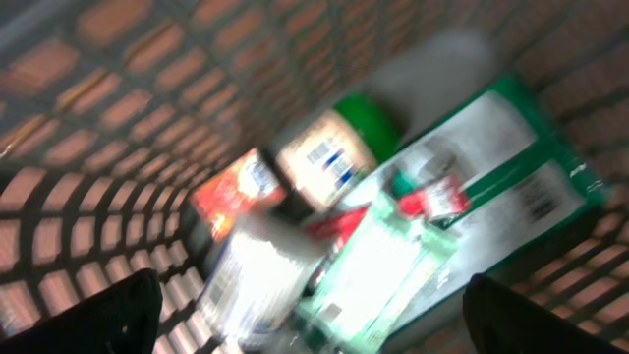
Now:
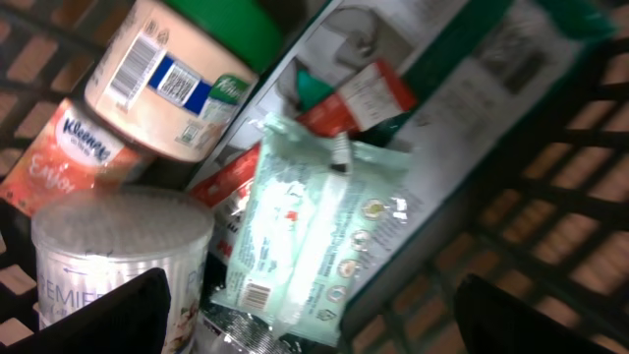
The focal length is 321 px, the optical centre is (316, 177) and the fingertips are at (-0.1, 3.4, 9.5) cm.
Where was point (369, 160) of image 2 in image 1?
[433, 237]
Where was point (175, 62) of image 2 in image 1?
[344, 153]
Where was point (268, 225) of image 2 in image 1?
[354, 267]
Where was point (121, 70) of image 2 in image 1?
[315, 150]
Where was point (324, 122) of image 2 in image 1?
[410, 206]
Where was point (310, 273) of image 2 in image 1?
[374, 305]
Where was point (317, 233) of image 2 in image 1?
[387, 278]
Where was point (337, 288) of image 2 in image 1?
[386, 322]
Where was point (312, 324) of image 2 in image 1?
[361, 344]
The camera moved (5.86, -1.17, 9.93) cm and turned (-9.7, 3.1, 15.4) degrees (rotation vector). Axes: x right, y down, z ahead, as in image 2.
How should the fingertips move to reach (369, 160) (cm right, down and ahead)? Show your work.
Match in image 1: (433, 237)
Lens distortion: small
Without the rotation = (433, 237) rotated by (9.7, -3.1, -15.4) degrees = (417, 152)
Shift in x = 417 - 369 = 48 px
Pixels from centre = 417 - 316 = 101 px
Depth = (focal length * move right - pixels from centre * move ahead) / shift = (321 * 5.86 - 101 * 9.93) / 48 = (1881.06 - 1002.93) / 48 = 878.13 / 48 = 18.3 cm
Right of the camera = (x - centre x) * depth / focal length = (369 - 316) * 18.3 / 321 = 3.0 cm
Down from the camera = (y - centre y) * depth / focal length = (160 - 177) * 18.3 / 321 = -1.0 cm
Offset = (right, down, depth) - fingertips = (3.0, -1.0, 18.3) - (-0.1, 3.4, 9.5) = (3.1, -4.4, 8.8) cm
Between the fingers? no
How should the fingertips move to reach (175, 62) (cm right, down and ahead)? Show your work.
Match in image 1: (344, 153)
Lens distortion: small
Without the rotation = (344, 153) rotated by (9.7, -3.1, -15.4) degrees = (312, 93)
Shift in x = 312 - 175 = 137 px
Pixels from centre = 312 - 316 = -4 px
Depth = (focal length * move right - pixels from centre * move ahead) / shift = (321 * 5.86 - (-4) * 9.93) / 137 = (1881.06 - (-39.72)) / 137 = 1920.78 / 137 = 14.0 cm
Right of the camera = (x - centre x) * depth / focal length = (175 - 316) * 14.0 / 321 = -6.1 cm
Down from the camera = (y - centre y) * depth / focal length = (62 - 177) * 14.0 / 321 = -5.0 cm
Offset = (right, down, depth) - fingertips = (-6.1, -5.0, 14.0) - (-0.1, 3.4, 9.5) = (-6.0, -8.4, 4.5) cm
Between the fingers? no
